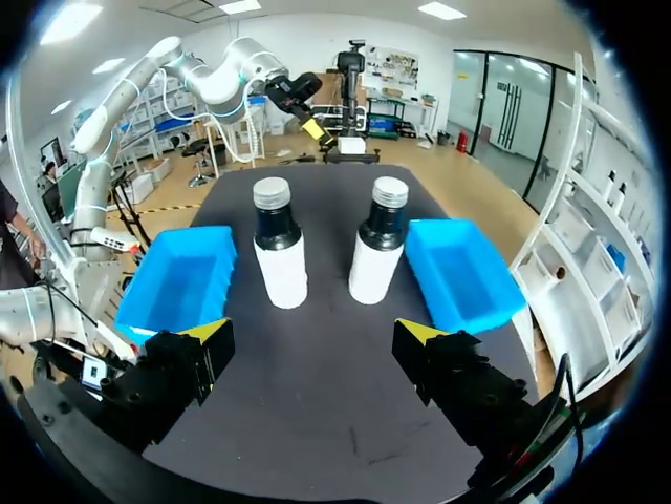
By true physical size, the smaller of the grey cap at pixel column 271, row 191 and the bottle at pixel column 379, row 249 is the grey cap.
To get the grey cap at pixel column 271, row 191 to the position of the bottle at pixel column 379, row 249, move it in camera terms 122 millimeters right, 59 millimeters down and 51 millimeters forward.
